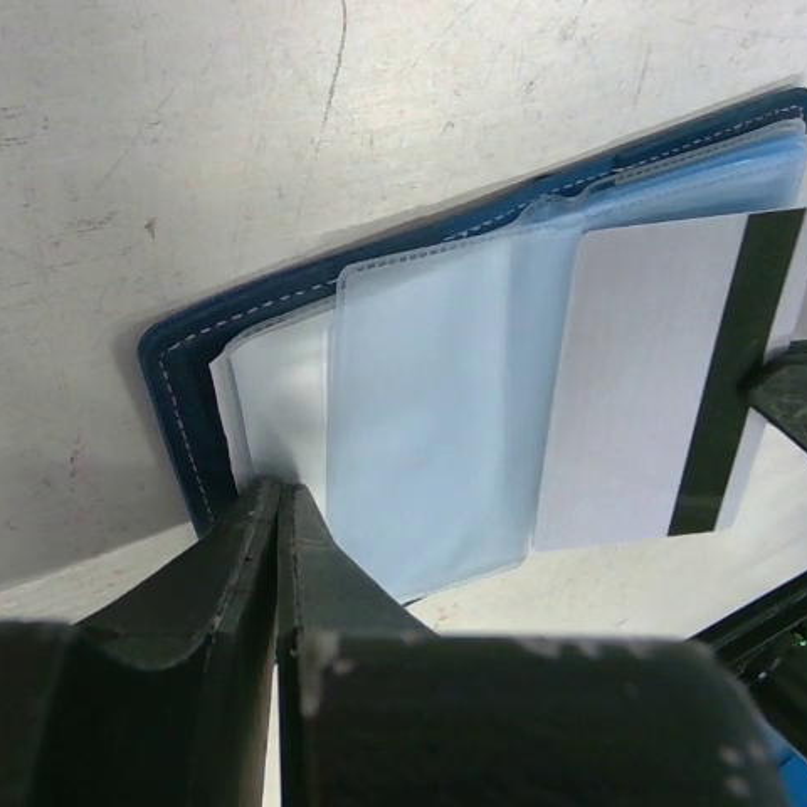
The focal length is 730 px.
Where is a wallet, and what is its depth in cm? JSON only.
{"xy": [427, 335], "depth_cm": 14.2}
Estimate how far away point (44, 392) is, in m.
0.117
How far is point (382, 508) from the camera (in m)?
0.163
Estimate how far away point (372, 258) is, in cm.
13.1
